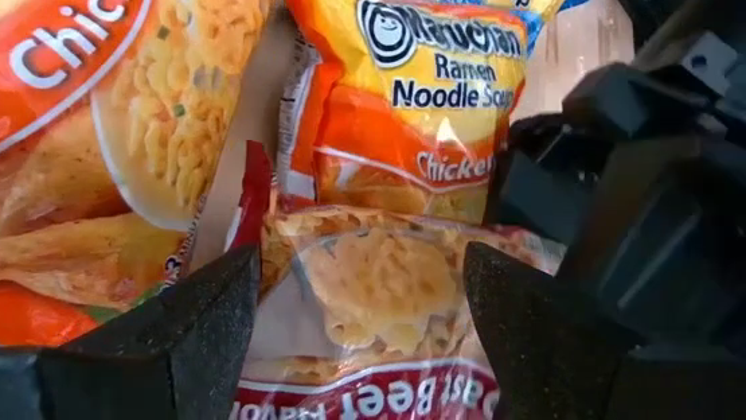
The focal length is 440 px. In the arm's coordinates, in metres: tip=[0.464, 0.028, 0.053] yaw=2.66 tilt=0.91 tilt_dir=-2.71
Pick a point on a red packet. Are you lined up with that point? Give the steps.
Red packet: pixel (383, 299)
Where the gripper would land if lowered straight down: (336, 262)
Gap right in the image ≈ 0.014 m
Gap up in the image ≈ -0.009 m
Image right, in the arm's axes = (cos(yaw), sin(yaw)) = (cos(2.66), sin(2.66)) = (-0.886, 0.463)
Image up, in the arm's axes = (-sin(yaw), cos(yaw)) = (-0.463, -0.886)
Move = gap right × image right + gap up × image up = 0.014 × (-0.886, 0.463) + (-0.009) × (-0.463, -0.886) = (-0.008, 0.014) m
New position = tip + move = (0.464, 0.028) + (-0.008, 0.014) = (0.456, 0.042) m
Length of the move = √((-0.008)² + 0.014²) = 0.016 m
Lined up (within 0.02 m)? 0.016 < 0.02, so yes
